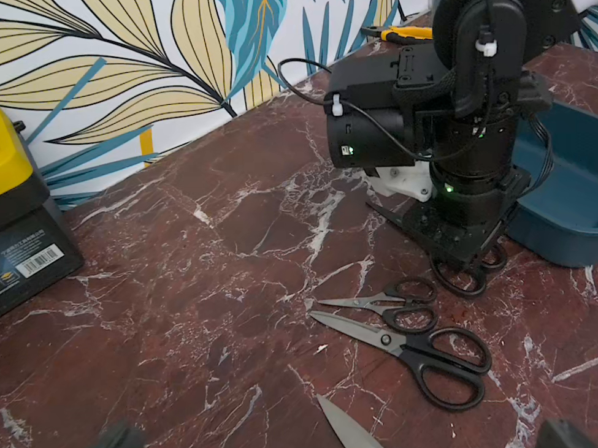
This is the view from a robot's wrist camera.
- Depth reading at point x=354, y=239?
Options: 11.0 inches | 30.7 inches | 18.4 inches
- 18.4 inches
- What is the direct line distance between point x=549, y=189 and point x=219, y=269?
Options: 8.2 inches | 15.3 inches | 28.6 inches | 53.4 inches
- 15.3 inches
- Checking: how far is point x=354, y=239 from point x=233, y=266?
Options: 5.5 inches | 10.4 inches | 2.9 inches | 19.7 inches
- 5.5 inches
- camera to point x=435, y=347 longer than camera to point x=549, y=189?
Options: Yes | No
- No
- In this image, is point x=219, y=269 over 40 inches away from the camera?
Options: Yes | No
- No
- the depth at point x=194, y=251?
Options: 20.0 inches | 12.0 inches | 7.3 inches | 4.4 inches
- 20.0 inches
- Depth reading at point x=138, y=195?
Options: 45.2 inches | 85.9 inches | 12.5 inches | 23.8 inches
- 23.8 inches
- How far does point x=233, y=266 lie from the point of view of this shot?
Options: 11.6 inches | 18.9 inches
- 18.9 inches
